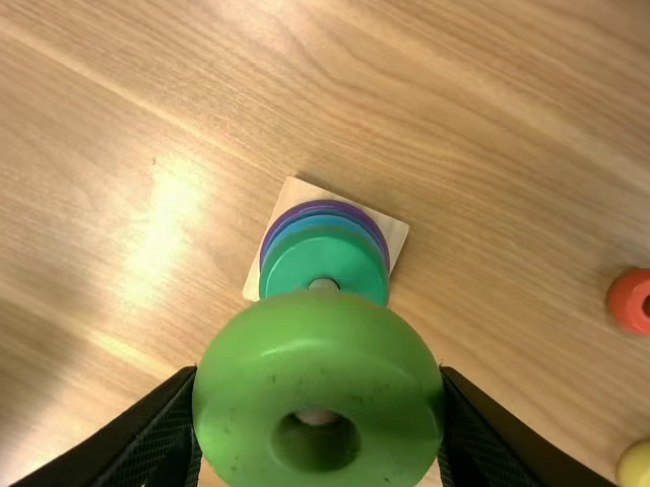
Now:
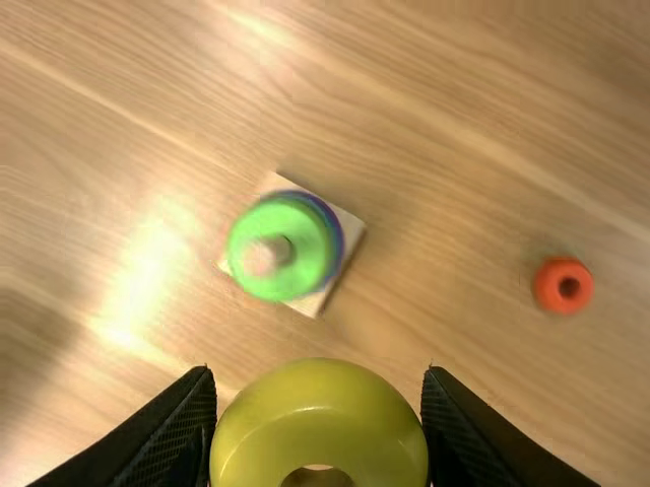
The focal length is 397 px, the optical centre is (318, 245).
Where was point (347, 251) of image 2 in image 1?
[391, 263]
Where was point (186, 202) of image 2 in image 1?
[200, 200]
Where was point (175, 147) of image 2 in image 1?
[185, 134]
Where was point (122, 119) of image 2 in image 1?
[121, 100]
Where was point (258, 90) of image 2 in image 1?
[285, 63]
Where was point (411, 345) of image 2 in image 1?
[462, 365]
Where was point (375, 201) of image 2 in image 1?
[425, 200]
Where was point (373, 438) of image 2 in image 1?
moved
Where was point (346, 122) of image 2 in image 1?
[393, 103]
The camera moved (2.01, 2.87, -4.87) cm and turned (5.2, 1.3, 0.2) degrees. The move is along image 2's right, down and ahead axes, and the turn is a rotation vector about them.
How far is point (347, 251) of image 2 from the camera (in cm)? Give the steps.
Match in image 1: (391, 263)
Lens distortion: small
Corrected for the turn = (391, 263) rotated by (-5.2, -1.3, -0.2) degrees = (382, 299)
Disparity in y = 299 - 251 = 48 px
Pixels from centre = 299 - 245 = 54 px
Depth = (focal length * move down - pixels from centre * move ahead) / disparity = (397 * 2.87 - 54 * (-4.87)) / 48 = (1139.39 - (-262.98)) / 48 = 1402.37 / 48 = 29.2 cm
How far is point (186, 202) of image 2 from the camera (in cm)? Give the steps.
Match in image 1: (200, 200)
Lens distortion: small
Corrected for the turn = (200, 200) rotated by (-5.2, -1.3, -0.2) degrees = (191, 236)
Disparity in y = 236 - 202 = 34 px
Pixels from centre = 236 - 245 = -9 px
Depth = (focal length * move down - pixels from centre * move ahead) / disparity = (397 * 2.87 - (-9) * (-4.87)) / 34 = (1139.39 - 43.83) / 34 = 1095.56 / 34 = 32.2 cm
